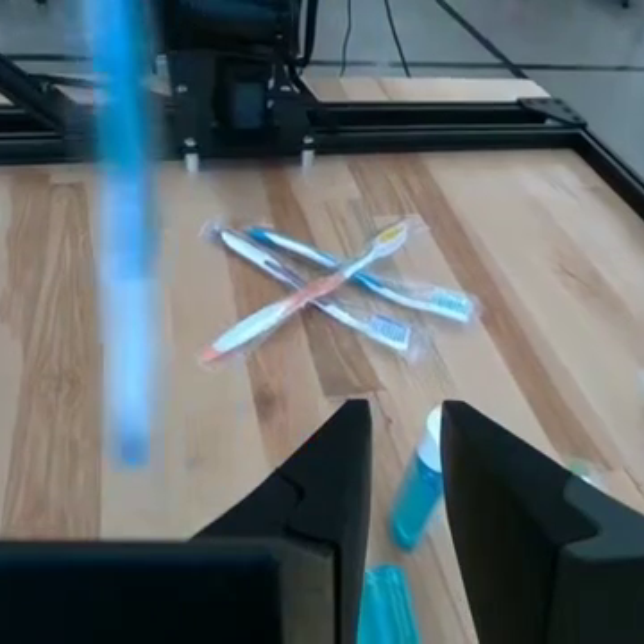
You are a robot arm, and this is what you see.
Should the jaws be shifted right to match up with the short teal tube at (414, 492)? yep
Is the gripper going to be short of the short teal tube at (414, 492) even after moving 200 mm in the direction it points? nope
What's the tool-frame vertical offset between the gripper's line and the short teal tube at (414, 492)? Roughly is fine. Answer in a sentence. In the end effector frame, the vertical misalignment between the approach axis and the short teal tube at (414, 492) is 116 mm down.
